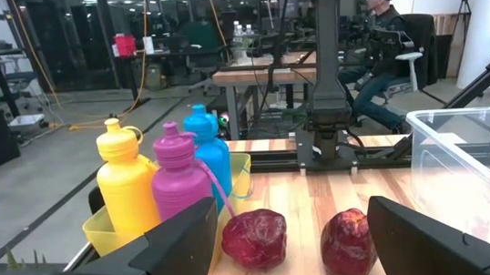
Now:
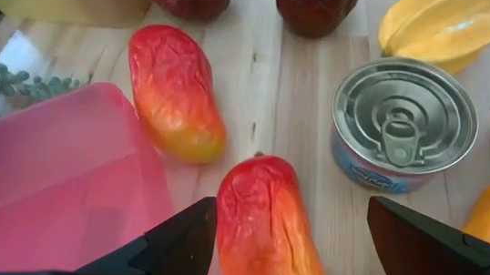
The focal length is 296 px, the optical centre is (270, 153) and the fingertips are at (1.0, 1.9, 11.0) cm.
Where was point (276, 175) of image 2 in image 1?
out of view
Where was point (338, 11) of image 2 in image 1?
[369, 266]
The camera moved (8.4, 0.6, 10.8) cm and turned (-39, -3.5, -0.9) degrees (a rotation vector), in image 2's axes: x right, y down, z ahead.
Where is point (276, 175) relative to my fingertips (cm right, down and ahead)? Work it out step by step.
In image 1: out of view, so can't triangulate
Depth by eye ~ 16.4 cm
Right of the camera = (x - centre x) * depth / focal length = (276 - 270) * 16.4 / 296 = 0.3 cm
Down from the camera = (y - centre y) * depth / focal length = (175 - 153) * 16.4 / 296 = 1.2 cm
From the fingertips = (right, down, depth) - fingertips = (0.3, 1.2, 16.4) - (1.0, 1.9, 11.0) = (-0.7, -0.7, 5.4) cm
Between the fingers? no
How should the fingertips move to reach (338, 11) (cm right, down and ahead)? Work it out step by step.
In image 1: (369, 266)
Lens distortion: small
Without the rotation = (369, 266) rotated by (39, 3.5, 0.9) degrees = (388, 58)
Shift in x = 388 - 338 = 50 px
Pixels from centre = 388 - 270 = 118 px
Depth = (focal length * move right - pixels from centre * move ahead) / shift = (296 * 8.4 - 118 * 10.8) / 50 = (2486.4 - 1274.4) / 50 = 1212 / 50 = 24.2 cm
Right of the camera = (x - centre x) * depth / focal length = (338 - 270) * 24.2 / 296 = 5.6 cm
Down from the camera = (y - centre y) * depth / focal length = (11 - 153) * 24.2 / 296 = -11.6 cm
From the fingertips = (right, down, depth) - fingertips = (5.6, -11.6, 24.2) - (1.0, 1.9, 11.0) = (4.6, -13.5, 13.2) cm
Between the fingers? no
